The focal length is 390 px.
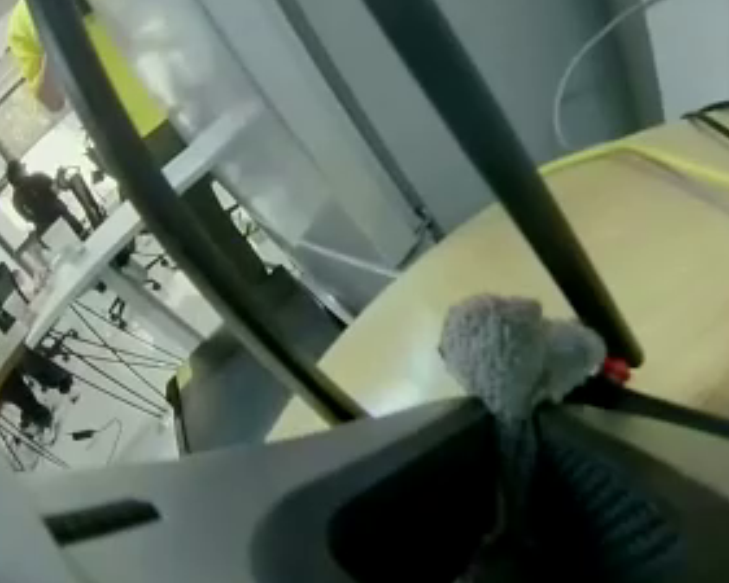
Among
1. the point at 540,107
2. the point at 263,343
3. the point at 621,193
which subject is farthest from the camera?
the point at 540,107

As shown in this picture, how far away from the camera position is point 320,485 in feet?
0.24

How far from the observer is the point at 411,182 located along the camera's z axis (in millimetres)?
332

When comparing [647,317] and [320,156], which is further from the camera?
[320,156]

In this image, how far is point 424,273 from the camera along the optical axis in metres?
0.27

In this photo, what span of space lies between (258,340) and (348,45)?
247 mm

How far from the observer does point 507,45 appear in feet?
1.19

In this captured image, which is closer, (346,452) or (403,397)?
(346,452)

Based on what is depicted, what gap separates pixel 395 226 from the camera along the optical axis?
333 millimetres

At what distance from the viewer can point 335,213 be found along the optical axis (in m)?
0.32

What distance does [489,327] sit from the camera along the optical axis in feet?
0.34

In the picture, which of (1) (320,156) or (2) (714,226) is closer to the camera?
(2) (714,226)

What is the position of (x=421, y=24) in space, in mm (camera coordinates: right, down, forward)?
(8, -50, 64)

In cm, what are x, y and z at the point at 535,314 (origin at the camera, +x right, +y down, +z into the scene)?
(4.6, 0.8, 10.3)

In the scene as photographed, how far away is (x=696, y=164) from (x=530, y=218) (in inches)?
6.96

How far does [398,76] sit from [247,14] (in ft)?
0.43

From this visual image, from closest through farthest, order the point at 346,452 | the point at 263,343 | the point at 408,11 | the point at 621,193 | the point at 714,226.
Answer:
1. the point at 408,11
2. the point at 346,452
3. the point at 263,343
4. the point at 714,226
5. the point at 621,193

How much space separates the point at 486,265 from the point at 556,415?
0.15 meters

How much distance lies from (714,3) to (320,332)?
0.72m

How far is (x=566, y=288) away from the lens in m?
0.10

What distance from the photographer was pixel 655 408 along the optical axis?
0.10 metres

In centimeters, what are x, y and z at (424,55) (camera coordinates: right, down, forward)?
(0.9, -4.6, 6.8)
